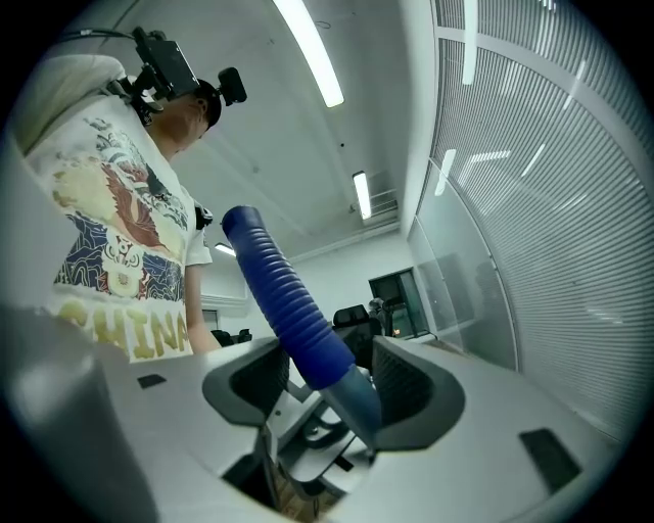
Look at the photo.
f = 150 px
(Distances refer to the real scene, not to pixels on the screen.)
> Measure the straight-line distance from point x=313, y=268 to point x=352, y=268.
Somewhere around 1.16 m.
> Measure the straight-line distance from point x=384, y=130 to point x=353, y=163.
Somewhere around 0.90 m.
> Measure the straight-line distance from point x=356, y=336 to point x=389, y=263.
Somewhere around 2.99 m.
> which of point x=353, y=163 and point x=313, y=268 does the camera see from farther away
Point x=313, y=268 is deeper.
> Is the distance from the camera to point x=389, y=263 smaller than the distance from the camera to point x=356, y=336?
Nope.
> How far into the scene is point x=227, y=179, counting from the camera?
Estimated at 2.31 m.
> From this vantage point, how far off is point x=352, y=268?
Close to 4.25 m.
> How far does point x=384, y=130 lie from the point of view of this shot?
2.15 m.
